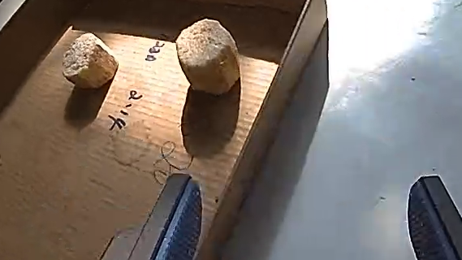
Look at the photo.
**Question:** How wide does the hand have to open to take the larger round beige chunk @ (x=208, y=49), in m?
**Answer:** about 0.030 m

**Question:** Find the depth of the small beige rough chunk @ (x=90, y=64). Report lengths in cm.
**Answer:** about 27.7 cm

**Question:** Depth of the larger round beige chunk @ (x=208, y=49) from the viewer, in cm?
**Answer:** about 25.2 cm

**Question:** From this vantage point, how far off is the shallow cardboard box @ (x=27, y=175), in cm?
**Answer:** about 25.7 cm

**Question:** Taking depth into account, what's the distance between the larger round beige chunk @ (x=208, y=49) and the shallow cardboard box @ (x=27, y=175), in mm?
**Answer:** about 136 mm

